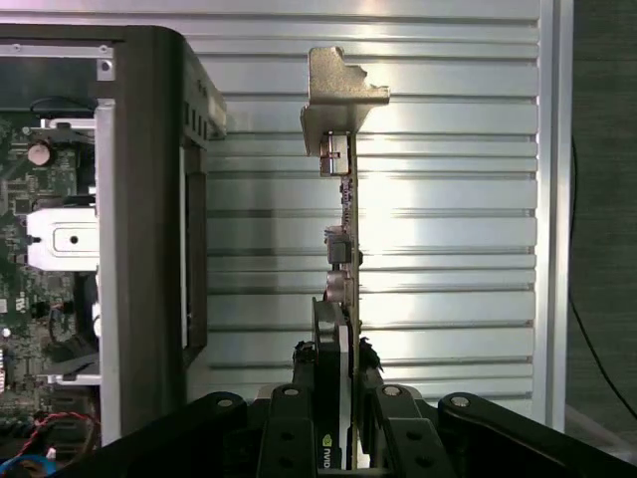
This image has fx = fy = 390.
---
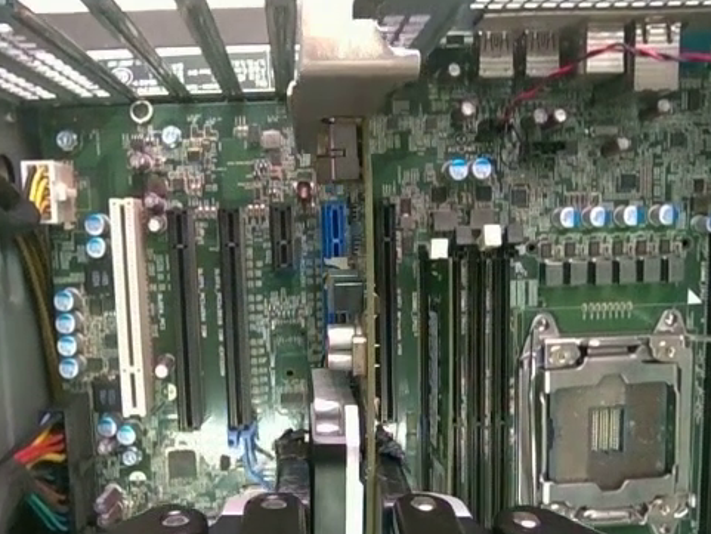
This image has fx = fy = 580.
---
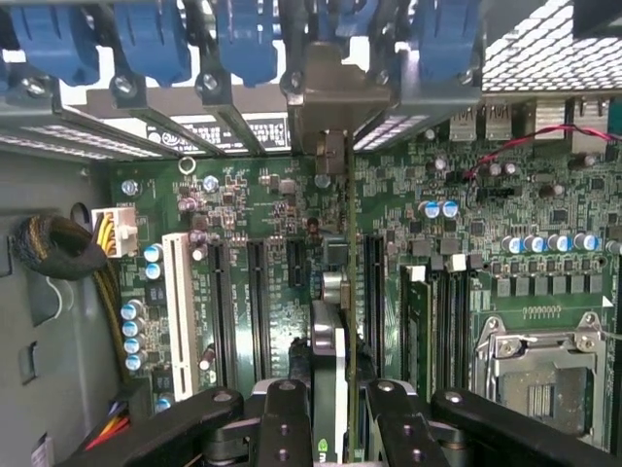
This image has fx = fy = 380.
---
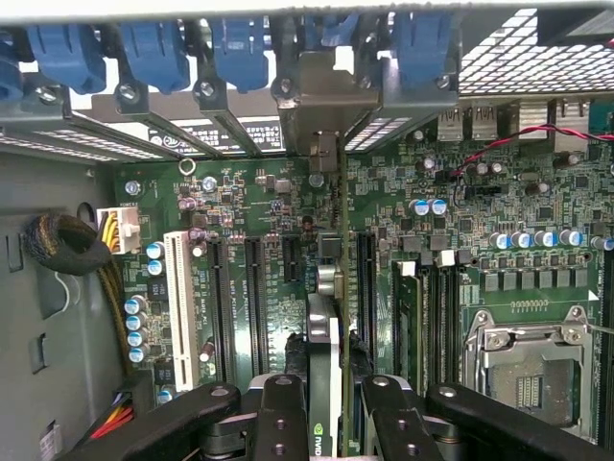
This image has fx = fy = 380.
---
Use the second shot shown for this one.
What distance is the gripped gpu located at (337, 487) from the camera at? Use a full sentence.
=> The distance from the camera to the gripped gpu located at (337, 487) is 129 millimetres.
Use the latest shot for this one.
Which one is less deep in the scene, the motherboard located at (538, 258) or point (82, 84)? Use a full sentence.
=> Out of the motherboard located at (538, 258) and point (82, 84), closest to the camera is point (82, 84).
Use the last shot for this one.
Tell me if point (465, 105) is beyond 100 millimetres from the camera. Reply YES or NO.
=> YES.
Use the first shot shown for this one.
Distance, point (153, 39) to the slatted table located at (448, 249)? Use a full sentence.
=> Point (153, 39) and the slatted table located at (448, 249) are 328 millimetres apart.
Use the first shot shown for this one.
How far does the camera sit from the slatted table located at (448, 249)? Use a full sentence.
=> Along the camera's viewing axis, the slatted table located at (448, 249) is 418 millimetres out.
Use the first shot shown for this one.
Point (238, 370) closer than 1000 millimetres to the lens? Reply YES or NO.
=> YES.
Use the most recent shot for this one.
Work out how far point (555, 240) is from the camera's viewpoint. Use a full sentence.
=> The image puts point (555, 240) at a depth of 211 millimetres.
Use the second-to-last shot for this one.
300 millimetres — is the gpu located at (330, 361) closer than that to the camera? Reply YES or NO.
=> YES.
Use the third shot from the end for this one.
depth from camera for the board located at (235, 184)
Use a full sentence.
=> The range from the camera to the board located at (235, 184) is 234 millimetres.
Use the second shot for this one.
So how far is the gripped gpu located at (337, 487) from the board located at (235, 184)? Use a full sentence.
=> Measured in 3D, the distance from the gripped gpu located at (337, 487) to the board located at (235, 184) is 141 millimetres.
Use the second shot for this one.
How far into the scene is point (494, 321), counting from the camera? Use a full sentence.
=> Judging by eye, point (494, 321) is 247 millimetres from the camera.
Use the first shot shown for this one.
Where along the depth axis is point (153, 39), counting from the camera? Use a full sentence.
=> Looking through the camera, point (153, 39) is about 231 millimetres away.
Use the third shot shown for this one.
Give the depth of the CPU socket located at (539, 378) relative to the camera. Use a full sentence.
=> The estimated depth of the CPU socket located at (539, 378) from the camera is 214 millimetres.
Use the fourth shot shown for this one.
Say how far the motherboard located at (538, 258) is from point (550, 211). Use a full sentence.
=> The distance separating the motherboard located at (538, 258) and point (550, 211) is roughly 27 millimetres.
